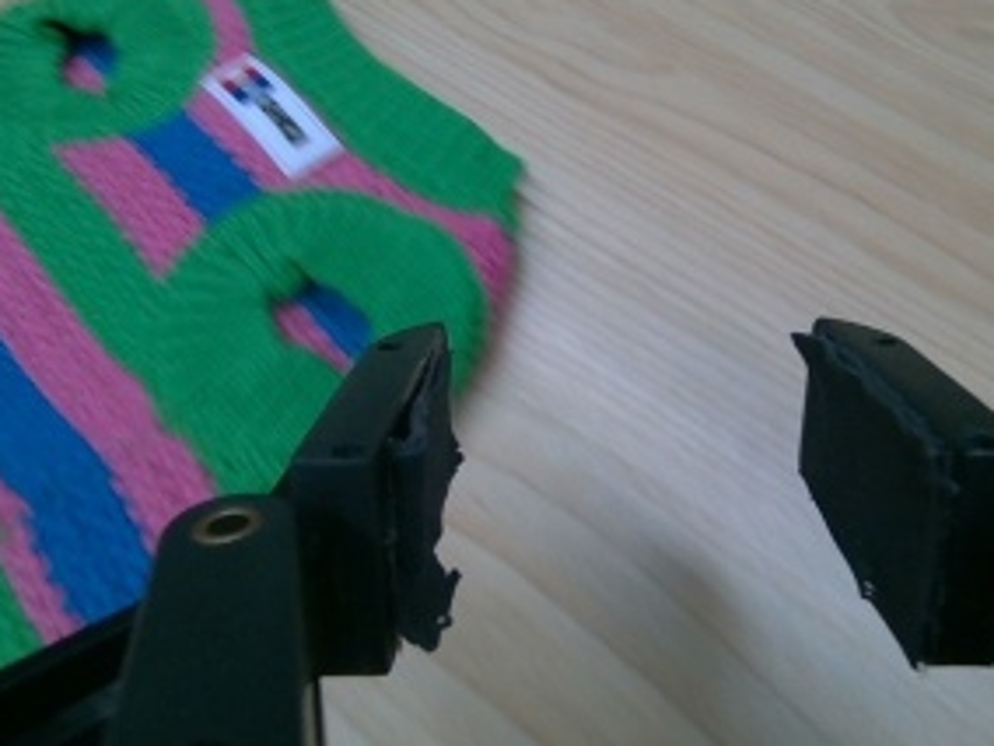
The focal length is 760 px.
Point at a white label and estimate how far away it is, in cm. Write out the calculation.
Pixel: (243, 85)
Opposite edges: (249, 136), (295, 92)
Size in pixels = sqrt((295 - 249)**2 + (136 - 92)**2) = 64 px
Actual size ~ 1.6 cm
Depth = focal length * actual size / size in pixels = 760 * 1.6 / 64 = 19.0 cm
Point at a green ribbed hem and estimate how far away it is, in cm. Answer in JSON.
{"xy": [425, 145], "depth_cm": 18.0}
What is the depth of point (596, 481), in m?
0.142
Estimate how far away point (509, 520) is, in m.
0.138
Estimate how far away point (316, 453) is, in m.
0.069
